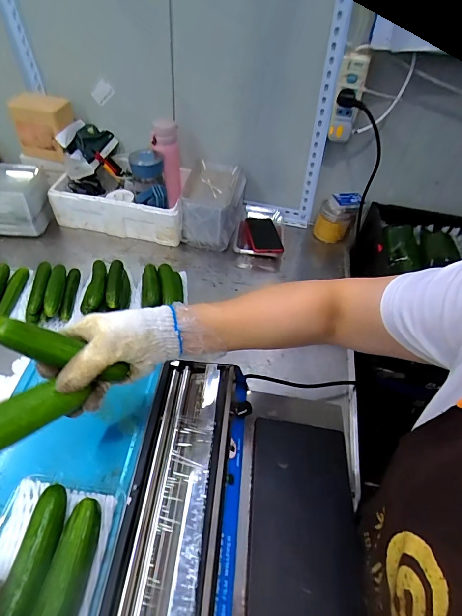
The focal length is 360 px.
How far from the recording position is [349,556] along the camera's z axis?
1.335ft

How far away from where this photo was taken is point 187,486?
1.264ft

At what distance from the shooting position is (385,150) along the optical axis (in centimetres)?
81.4

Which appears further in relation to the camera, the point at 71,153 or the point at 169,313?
the point at 71,153

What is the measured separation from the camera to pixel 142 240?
0.949 metres

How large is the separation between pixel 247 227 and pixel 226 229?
0.129 meters

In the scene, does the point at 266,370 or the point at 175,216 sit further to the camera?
the point at 175,216

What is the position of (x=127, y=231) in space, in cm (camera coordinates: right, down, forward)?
(-26.7, -19.8, 93.5)

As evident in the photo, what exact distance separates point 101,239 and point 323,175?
0.594 metres

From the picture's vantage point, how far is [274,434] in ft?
1.602

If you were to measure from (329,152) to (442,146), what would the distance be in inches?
9.61

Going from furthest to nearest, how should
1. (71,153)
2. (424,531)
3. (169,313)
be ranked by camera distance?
(71,153) → (169,313) → (424,531)

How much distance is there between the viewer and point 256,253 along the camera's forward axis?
89.3 cm

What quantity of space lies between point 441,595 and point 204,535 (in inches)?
7.96

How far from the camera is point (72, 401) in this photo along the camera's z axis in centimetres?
33.5

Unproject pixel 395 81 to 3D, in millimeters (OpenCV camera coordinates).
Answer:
(312, -429, 685)

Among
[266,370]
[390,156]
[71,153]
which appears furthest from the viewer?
[71,153]

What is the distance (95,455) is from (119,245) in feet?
2.087

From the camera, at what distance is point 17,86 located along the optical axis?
3.390 ft

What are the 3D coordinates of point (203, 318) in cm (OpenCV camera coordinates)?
(-3.0, 1.1, 38.9)

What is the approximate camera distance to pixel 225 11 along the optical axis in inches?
19.93

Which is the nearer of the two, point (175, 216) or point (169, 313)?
point (169, 313)

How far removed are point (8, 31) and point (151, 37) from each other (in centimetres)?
34.3
